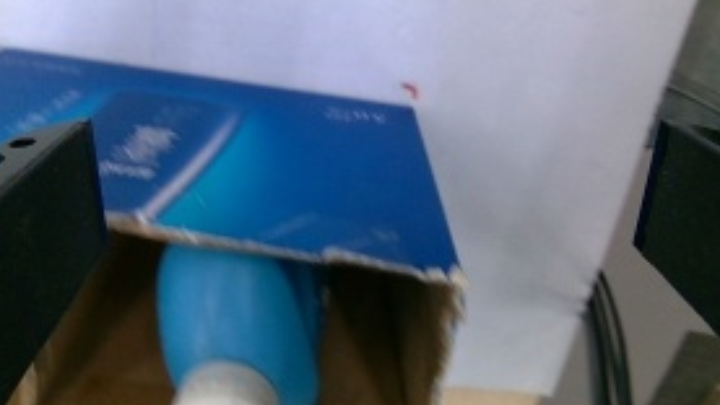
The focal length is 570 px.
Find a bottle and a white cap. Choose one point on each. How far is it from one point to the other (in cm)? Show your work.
Bottle: pixel (240, 302), depth: about 18.7 cm
White cap: pixel (224, 398), depth: about 17.1 cm
Offset in the image plane: about 2.5 cm
Depth offset = 18.7 - 17.1 = 1.6 cm
Distance = sqrt(offset in the image plane^2 + depth offset^2) = sqrt(2.5^2 + 1.6^2) = 3.0 cm
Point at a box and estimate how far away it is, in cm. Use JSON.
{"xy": [245, 167], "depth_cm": 23.1}
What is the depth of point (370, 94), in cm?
33.2
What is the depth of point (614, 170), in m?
0.34
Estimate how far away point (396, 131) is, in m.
0.29
